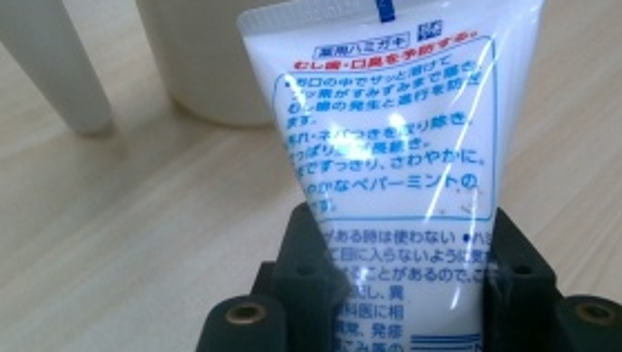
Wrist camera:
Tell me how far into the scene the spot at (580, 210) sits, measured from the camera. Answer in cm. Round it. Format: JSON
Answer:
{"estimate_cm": 21}
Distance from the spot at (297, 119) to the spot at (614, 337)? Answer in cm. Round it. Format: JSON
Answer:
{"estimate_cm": 6}
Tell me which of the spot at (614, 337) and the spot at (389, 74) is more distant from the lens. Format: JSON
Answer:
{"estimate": "spot at (389, 74)"}
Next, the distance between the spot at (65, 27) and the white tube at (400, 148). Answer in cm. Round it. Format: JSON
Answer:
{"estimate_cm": 11}
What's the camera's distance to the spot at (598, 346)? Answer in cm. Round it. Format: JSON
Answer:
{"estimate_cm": 6}
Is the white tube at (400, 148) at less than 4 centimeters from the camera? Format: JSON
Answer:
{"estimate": false}
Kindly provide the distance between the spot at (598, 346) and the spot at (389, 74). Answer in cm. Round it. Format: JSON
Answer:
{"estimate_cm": 5}
